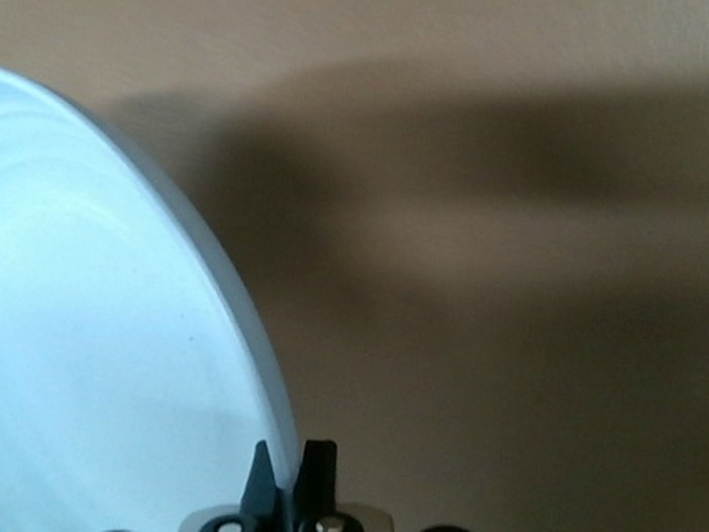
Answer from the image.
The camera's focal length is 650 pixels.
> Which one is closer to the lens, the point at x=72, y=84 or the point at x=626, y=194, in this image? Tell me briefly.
the point at x=626, y=194
